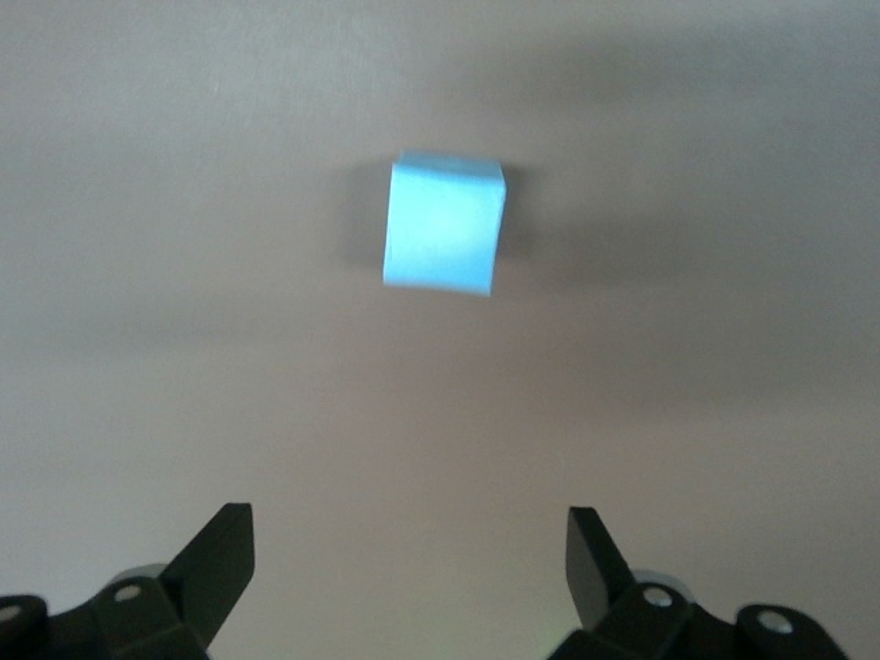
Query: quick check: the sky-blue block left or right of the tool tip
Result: The sky-blue block is positioned to the gripper's right.
